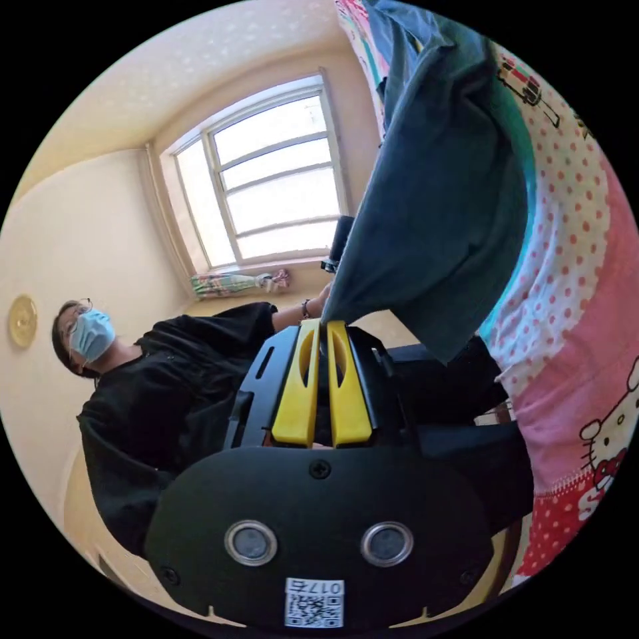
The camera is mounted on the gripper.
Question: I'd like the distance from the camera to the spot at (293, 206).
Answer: 6.4 feet

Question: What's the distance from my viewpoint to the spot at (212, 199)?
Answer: 6.6 feet

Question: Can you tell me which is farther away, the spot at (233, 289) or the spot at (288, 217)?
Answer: the spot at (233, 289)

